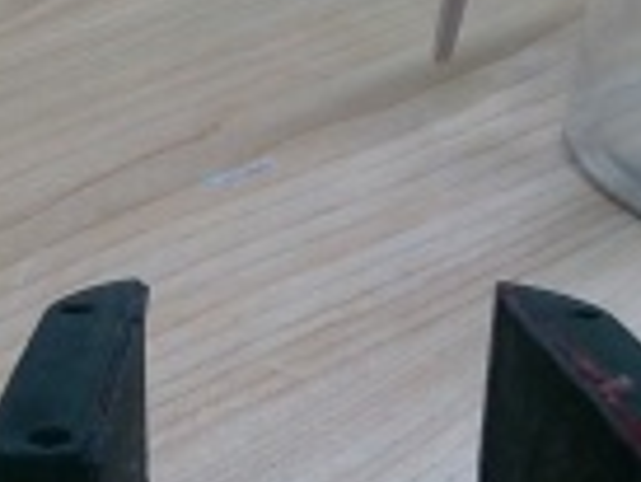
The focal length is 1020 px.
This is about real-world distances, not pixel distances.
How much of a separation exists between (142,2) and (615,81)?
144 mm

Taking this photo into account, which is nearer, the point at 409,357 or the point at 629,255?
the point at 409,357

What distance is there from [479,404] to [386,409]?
17 millimetres

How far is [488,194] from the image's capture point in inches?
9.10

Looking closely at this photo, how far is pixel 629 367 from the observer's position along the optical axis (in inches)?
3.43

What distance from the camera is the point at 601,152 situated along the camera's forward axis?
0.23 m

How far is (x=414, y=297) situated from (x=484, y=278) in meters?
0.02

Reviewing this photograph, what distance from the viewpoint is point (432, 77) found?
0.886ft

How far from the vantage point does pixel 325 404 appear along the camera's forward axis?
181 millimetres

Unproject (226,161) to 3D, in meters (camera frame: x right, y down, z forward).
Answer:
(-0.022, -0.018, 0.238)

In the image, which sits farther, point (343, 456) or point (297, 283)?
point (297, 283)

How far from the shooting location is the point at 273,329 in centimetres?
19.5

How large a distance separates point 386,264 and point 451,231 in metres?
0.02

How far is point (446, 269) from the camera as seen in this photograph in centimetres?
21.1

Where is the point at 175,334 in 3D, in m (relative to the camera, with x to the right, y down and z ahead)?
(-0.028, 0.018, 0.194)

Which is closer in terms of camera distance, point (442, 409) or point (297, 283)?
point (442, 409)

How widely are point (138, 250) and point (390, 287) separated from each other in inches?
2.10

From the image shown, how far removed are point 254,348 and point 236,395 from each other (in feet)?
0.04

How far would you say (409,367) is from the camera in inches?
7.44

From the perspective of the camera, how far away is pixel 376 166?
9.39 inches

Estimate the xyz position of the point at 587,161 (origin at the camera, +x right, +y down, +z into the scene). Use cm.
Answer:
(5.9, -1.7, 23.4)
